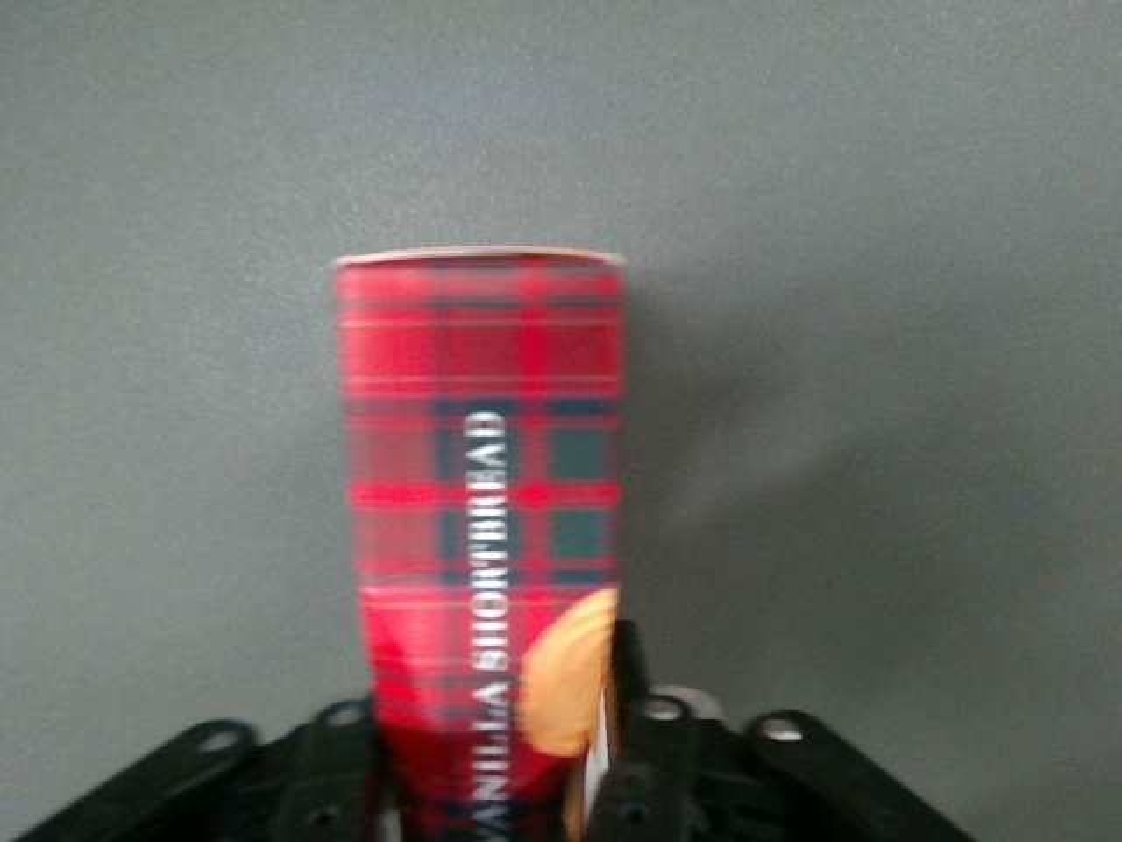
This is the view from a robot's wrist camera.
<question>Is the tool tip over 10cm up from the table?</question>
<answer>no</answer>
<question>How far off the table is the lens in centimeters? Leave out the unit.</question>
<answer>19.7</answer>
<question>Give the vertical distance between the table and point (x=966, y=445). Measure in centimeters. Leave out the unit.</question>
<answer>0.0</answer>
